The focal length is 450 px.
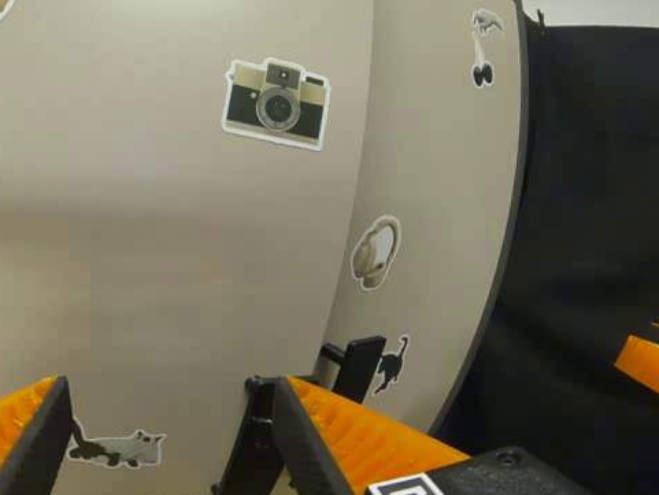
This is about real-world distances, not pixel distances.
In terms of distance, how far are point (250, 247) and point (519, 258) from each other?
27.8cm

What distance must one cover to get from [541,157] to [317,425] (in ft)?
1.137

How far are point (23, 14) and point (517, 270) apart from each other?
41.4 centimetres

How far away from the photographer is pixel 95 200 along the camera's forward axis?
0.161 m

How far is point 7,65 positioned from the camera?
124 millimetres

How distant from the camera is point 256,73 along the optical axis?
18.5 cm

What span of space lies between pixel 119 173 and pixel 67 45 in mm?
67

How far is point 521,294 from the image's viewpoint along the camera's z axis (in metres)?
0.371

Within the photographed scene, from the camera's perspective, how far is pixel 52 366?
16.8cm

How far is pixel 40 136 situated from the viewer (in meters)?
0.141

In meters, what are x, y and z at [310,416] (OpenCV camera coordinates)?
(-0.002, 0.061, 0.131)

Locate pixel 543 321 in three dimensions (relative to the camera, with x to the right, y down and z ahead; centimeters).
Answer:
(18.9, 7.5, 34.2)

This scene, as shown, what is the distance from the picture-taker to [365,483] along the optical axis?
0.094 m

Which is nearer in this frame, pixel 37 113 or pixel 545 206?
pixel 37 113

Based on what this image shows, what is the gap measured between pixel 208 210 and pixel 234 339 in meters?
0.077

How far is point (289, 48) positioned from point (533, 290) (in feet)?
0.992

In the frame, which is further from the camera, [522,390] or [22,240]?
[522,390]

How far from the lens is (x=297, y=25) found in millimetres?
190

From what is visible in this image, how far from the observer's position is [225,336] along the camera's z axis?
0.211 m

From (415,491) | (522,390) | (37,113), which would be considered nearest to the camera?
(415,491)

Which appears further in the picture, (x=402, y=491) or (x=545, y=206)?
(x=545, y=206)

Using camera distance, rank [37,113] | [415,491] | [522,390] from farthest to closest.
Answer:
1. [522,390]
2. [37,113]
3. [415,491]

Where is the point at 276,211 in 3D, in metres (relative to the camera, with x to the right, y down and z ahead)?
(-0.025, -0.019, 0.208)
